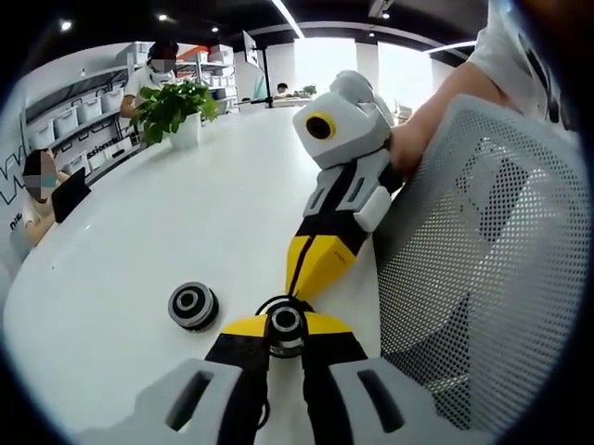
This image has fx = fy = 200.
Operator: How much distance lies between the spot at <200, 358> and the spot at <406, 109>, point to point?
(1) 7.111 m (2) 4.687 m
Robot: 2
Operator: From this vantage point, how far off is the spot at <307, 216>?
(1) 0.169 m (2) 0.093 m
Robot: 1
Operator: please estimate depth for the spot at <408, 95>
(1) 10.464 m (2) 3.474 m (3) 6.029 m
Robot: 2
